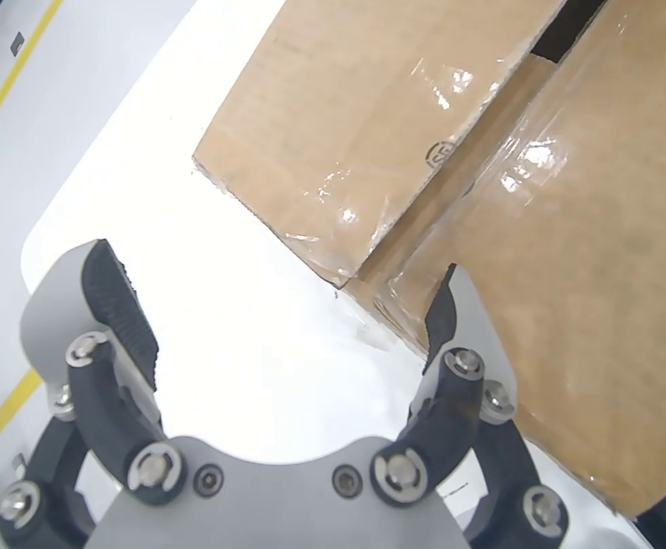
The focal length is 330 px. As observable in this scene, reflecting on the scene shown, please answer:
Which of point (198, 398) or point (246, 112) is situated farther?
point (198, 398)

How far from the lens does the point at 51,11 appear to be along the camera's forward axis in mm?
1379

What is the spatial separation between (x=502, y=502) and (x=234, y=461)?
0.06 m

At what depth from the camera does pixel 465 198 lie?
0.421ft

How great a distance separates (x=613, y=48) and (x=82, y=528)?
212 mm

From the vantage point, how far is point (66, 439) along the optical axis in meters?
0.07

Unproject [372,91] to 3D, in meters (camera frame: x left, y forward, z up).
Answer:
(-0.017, 0.138, 0.079)

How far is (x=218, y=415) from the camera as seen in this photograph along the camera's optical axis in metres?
0.35

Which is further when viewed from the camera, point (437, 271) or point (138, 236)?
point (138, 236)

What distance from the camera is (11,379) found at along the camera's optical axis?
1359 millimetres

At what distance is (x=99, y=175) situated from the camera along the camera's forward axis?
0.40m

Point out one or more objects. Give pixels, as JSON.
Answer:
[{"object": "dark slit", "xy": [581, 9]}]

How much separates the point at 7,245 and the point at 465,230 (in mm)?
2153

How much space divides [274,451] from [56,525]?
0.983 feet

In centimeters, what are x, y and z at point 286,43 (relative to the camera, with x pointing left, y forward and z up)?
(2.2, 14.9, 11.4)

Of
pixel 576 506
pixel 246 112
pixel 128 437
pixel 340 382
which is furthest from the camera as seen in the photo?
pixel 576 506

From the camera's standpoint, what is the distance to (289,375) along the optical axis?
32.6 centimetres

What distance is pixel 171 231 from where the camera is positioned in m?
0.36
